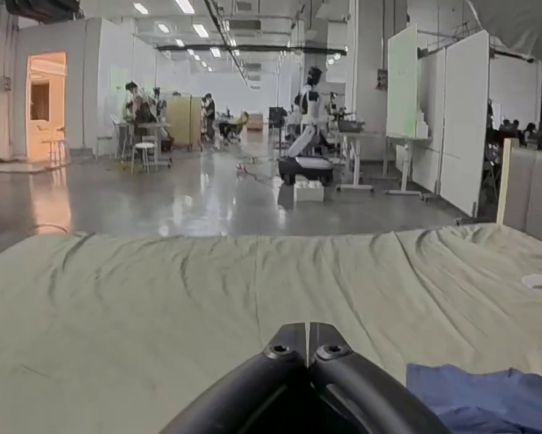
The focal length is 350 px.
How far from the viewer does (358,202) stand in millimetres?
3745

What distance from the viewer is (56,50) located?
5966 millimetres

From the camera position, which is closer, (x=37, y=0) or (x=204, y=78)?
(x=37, y=0)

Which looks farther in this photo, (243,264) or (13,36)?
(13,36)

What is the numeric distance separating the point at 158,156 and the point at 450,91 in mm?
4665

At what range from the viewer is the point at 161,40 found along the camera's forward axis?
7.09 metres

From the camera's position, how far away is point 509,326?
64.5 centimetres

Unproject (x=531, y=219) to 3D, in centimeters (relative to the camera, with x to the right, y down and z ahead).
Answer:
(102.1, 3.9, 112.9)

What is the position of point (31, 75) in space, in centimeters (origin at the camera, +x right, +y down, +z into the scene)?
(-532.9, -285.9, 611.0)

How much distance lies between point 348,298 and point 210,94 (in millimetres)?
7414

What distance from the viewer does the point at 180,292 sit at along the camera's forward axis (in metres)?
0.86

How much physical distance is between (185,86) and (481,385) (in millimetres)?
7944

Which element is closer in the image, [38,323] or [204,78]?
[38,323]

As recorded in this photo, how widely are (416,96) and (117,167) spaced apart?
4.87 meters

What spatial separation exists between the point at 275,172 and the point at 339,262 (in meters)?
4.34

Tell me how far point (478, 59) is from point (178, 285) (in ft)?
10.12

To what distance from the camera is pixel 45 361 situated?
1.813ft

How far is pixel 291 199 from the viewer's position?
389.6cm

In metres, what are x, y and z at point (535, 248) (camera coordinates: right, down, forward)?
(0.936, 0.143, 1.013)

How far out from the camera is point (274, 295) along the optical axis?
855 mm

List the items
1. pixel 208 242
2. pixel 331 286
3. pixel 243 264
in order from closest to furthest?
pixel 331 286 < pixel 243 264 < pixel 208 242

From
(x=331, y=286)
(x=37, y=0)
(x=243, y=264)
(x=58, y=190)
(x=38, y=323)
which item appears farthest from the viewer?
(x=37, y=0)

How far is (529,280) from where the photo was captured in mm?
812
